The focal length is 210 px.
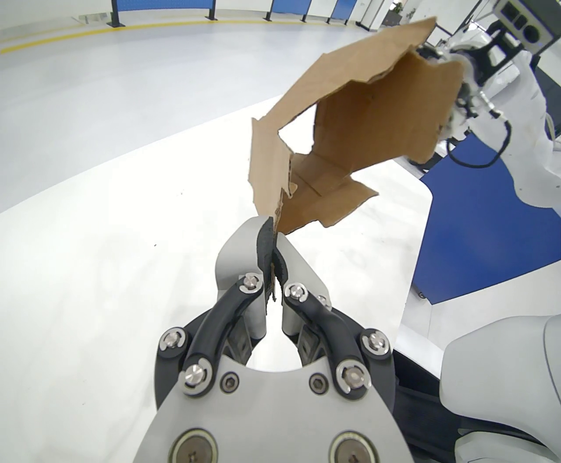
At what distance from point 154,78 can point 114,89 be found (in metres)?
0.36

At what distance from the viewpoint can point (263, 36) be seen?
3.01 meters

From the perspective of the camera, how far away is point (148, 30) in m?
2.11

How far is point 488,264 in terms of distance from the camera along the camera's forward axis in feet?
3.04

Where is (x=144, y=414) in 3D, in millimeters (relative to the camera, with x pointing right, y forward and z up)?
(-142, 217, -197)

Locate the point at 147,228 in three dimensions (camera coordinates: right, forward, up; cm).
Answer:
(-19.9, 32.7, 1.3)

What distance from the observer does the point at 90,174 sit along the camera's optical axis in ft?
1.12

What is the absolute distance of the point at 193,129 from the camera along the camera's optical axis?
474mm

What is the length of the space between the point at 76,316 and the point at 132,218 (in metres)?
0.15

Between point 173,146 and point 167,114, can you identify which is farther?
point 167,114

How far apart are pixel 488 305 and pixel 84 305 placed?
2365mm

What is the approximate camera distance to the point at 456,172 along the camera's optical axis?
89.7cm

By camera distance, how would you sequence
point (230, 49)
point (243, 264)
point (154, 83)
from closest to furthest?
point (243, 264) → point (154, 83) → point (230, 49)

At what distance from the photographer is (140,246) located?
309mm

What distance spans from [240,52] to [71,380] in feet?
10.85

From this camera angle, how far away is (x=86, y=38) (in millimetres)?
1720

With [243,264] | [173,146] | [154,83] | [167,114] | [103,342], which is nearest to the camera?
[243,264]

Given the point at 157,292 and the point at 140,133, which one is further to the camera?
the point at 140,133

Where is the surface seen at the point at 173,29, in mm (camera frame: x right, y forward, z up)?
(-1182, 2306, 2466)

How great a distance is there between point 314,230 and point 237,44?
3.31 m

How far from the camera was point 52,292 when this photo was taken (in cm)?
24.6

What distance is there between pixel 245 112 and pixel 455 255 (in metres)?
1.20

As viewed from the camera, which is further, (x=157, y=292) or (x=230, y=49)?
(x=230, y=49)
